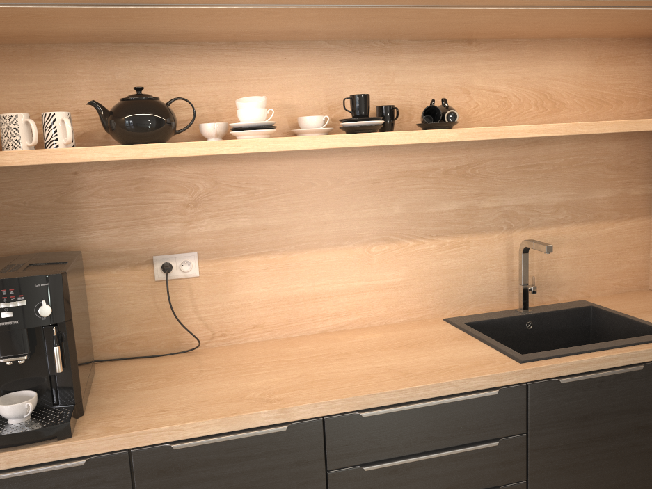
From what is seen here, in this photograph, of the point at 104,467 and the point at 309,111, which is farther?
the point at 309,111

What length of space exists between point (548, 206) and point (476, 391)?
982 mm

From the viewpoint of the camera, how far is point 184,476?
157 centimetres

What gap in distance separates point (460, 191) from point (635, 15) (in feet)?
2.60

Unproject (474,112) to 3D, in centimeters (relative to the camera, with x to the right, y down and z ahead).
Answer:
(55, -49, 229)

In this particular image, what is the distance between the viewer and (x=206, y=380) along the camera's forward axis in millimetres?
1843

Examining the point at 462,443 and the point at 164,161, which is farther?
the point at 164,161

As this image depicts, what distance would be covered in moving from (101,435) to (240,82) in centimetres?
117

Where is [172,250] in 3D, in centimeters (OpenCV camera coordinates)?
(-52, 2, 207)

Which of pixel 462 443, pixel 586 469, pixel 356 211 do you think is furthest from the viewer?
pixel 356 211

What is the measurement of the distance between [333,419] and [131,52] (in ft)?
4.21

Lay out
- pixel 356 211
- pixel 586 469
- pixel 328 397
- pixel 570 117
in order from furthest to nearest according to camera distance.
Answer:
pixel 570 117 → pixel 356 211 → pixel 586 469 → pixel 328 397

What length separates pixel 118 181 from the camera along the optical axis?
1.99 m

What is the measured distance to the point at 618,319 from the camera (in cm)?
227

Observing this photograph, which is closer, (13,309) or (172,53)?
(13,309)

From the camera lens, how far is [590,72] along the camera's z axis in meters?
2.40

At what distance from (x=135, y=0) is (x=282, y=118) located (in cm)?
76

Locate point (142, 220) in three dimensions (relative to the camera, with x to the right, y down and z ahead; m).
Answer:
(-0.60, -0.08, 2.03)

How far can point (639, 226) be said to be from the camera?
257 cm

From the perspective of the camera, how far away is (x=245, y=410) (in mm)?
1613

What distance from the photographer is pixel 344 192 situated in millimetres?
2200

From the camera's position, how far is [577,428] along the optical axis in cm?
189

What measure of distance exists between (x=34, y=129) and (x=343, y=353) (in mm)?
1150
